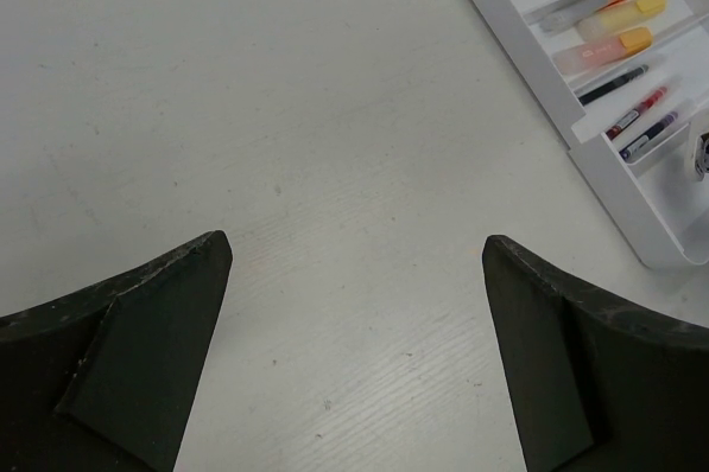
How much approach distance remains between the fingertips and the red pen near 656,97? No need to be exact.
around 28cm

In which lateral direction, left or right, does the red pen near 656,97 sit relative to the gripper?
right

